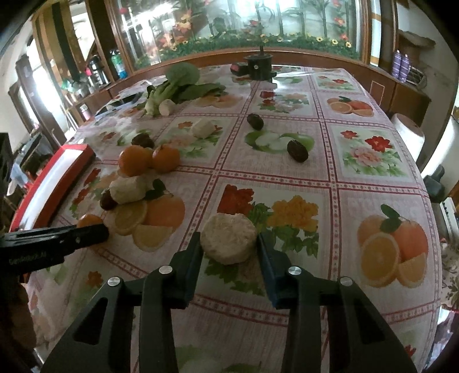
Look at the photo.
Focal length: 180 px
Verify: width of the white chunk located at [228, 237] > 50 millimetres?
No.
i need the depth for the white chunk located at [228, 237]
Roughly 107 millimetres.
